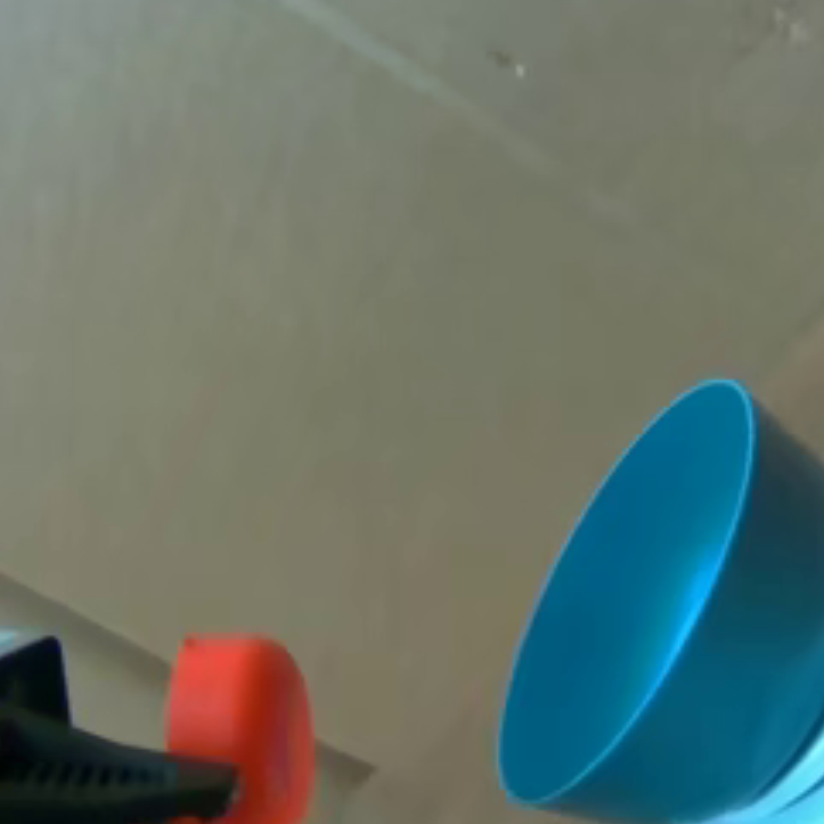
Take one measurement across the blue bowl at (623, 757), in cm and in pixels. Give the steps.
Real size ≈ 13.7 cm
Opposite edges: (600, 818), (791, 436)
Size in the image = √((791 - 600)² + (818 - 436)²) = 427 px
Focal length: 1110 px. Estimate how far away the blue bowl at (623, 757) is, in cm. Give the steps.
Depth = focal length · real size / size in the image = 1110 · 13.7 / 427 = 35.6 cm
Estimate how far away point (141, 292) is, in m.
0.759
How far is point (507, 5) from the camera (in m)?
0.581
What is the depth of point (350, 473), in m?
0.831
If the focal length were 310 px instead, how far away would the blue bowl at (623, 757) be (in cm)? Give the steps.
Depth = focal length · real size / size in the image = 310 · 13.7 / 427 = 9.9 cm
